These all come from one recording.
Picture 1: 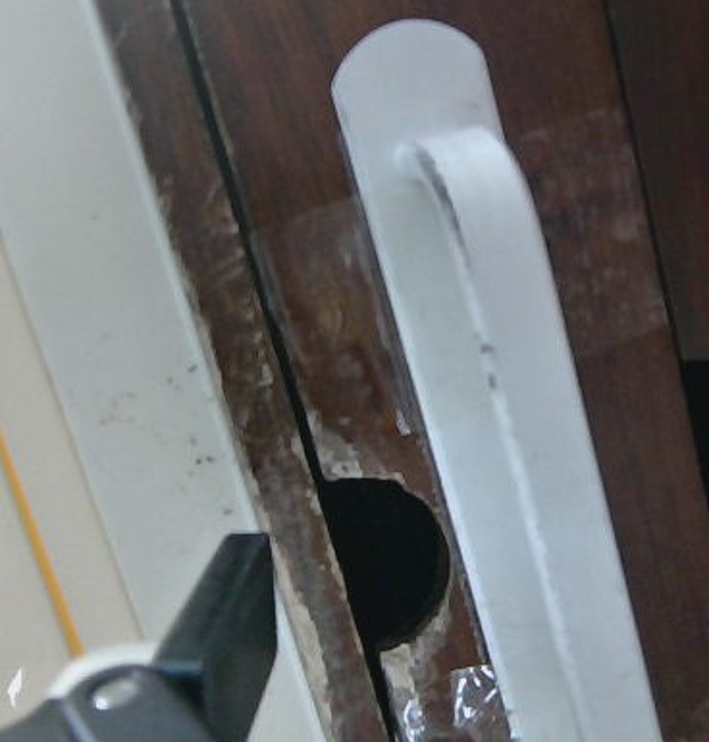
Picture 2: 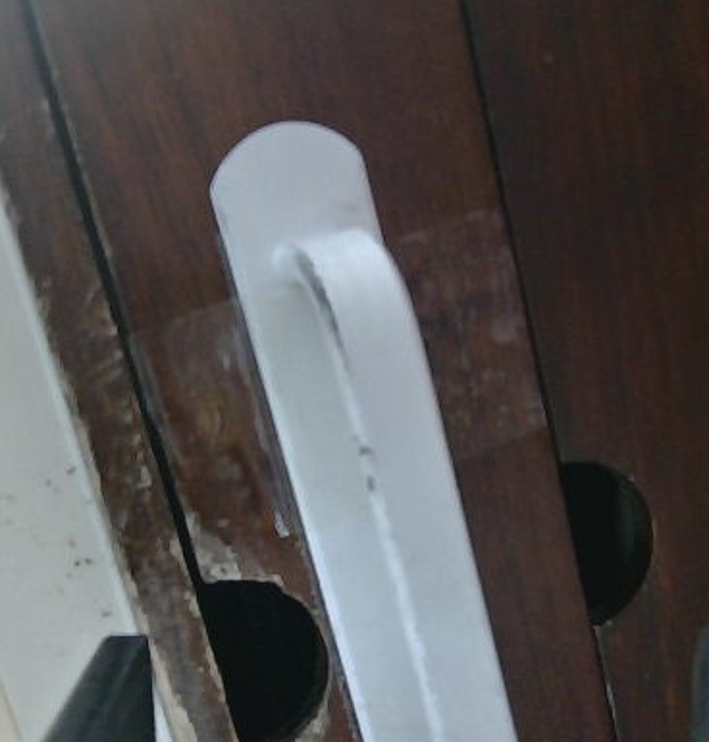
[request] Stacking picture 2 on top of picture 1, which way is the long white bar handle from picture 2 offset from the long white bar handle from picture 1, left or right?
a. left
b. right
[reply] a
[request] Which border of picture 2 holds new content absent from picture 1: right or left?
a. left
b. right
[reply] b
